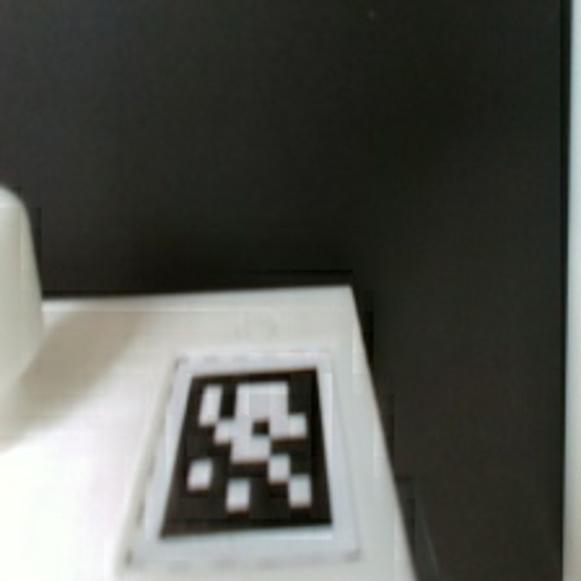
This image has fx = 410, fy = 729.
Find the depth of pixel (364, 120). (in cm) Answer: Pixel (364, 120) sits about 8.3 centimetres away.
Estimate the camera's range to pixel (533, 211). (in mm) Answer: The depth is 89 millimetres.
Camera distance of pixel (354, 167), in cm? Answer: It's 8.5 centimetres away.
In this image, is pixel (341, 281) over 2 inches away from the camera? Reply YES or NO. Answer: YES
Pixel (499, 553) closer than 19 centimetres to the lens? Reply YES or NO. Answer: YES
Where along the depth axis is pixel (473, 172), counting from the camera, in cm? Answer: 8.7 centimetres.
